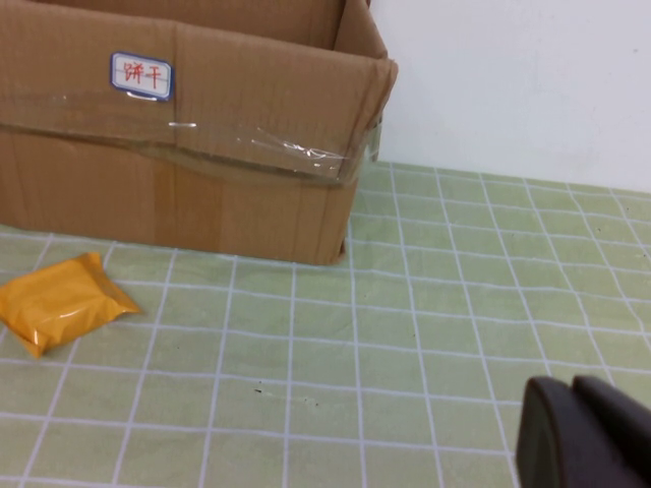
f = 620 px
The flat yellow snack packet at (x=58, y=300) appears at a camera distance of 16.6 in.
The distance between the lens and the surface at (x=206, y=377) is 16.6 in.
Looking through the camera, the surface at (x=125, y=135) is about 16.9 in away.
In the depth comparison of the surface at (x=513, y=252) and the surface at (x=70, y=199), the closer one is the surface at (x=70, y=199).
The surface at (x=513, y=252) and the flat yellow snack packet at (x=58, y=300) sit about 15.5 in from each other.
